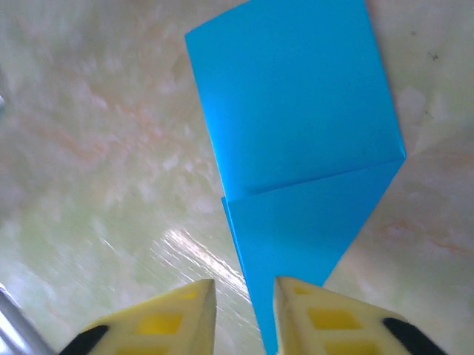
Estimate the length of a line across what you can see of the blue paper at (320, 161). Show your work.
Actual size: about 9.6 cm
Edges: (224, 187), (402, 141)
Apparent size = sqrt((402 - 224)^2 + (187 - 141)^2) = 184 px
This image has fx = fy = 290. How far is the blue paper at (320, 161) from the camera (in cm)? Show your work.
Distance = focal length * actual size / apparent size = 290 * 9.6 / 184 = 15.1 cm
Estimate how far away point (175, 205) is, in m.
0.194
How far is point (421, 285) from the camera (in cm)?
14.0
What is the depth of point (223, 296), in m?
0.177
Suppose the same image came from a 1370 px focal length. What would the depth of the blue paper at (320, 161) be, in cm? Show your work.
Distance = focal length * actual size / apparent size = 1370 * 9.6 / 184 = 71.5 cm
